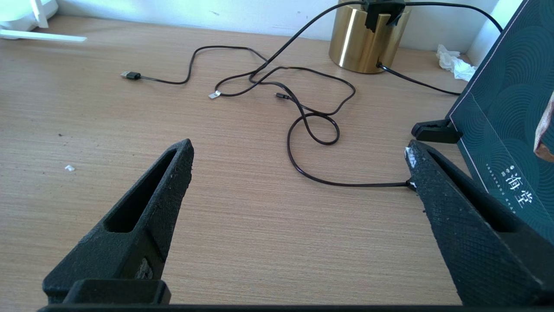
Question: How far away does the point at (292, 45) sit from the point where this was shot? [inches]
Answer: 22.1 inches, roughly.

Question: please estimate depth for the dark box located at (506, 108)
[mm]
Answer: Its depth is about 322 millimetres.

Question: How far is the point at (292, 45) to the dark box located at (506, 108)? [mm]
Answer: Looks like 374 millimetres.

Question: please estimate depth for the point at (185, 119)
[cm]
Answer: That's 40.0 centimetres.

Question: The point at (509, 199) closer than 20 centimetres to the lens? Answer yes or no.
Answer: No.

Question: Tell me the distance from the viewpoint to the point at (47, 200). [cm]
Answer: It's roughly 30.3 centimetres from the lens.

